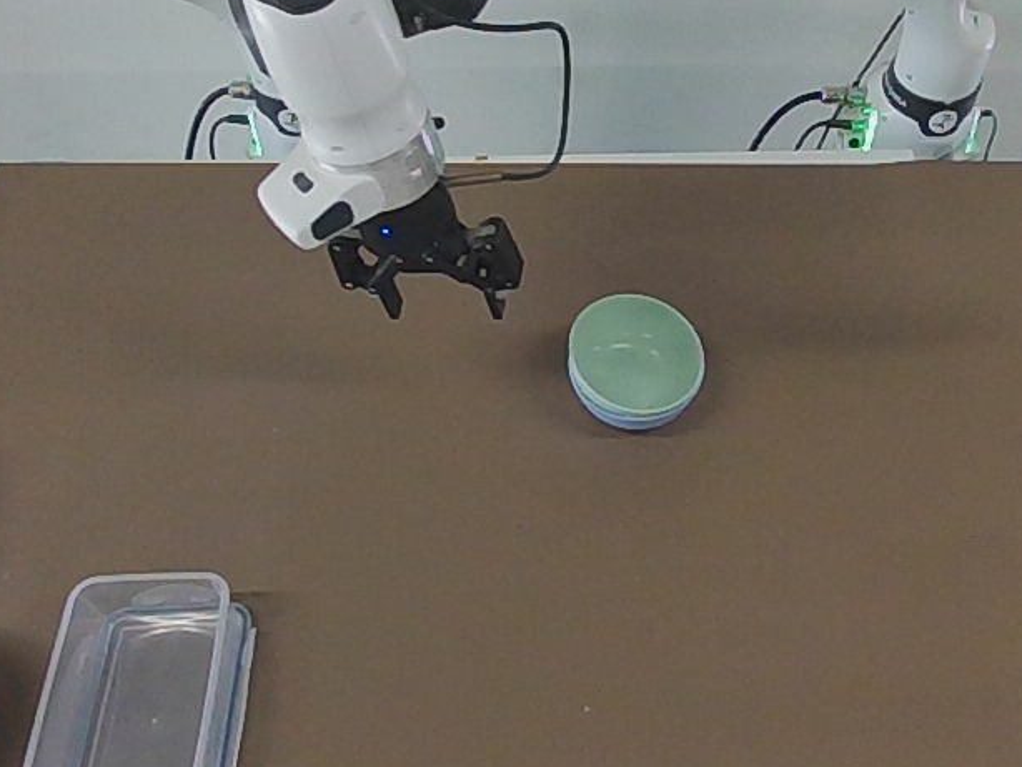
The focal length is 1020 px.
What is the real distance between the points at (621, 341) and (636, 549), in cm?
21.9
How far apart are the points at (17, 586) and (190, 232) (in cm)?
43.6
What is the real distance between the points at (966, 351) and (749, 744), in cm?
48.3
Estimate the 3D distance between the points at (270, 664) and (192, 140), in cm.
86.6
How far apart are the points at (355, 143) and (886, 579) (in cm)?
60.7
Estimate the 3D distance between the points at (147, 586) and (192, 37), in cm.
123.4
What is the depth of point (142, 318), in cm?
109.6
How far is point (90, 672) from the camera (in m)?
0.866
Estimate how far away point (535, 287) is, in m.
1.137
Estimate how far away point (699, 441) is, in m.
1.022
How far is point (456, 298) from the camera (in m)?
1.124
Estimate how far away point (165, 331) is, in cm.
108.6
